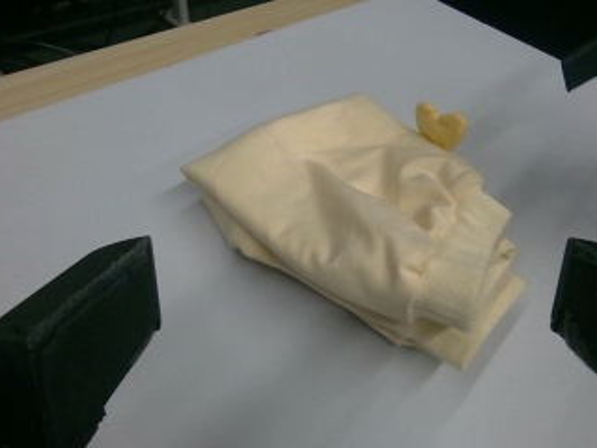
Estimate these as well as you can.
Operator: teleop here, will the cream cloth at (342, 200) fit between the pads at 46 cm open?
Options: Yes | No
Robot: Yes
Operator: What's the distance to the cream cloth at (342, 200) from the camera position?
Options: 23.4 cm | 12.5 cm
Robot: 23.4 cm
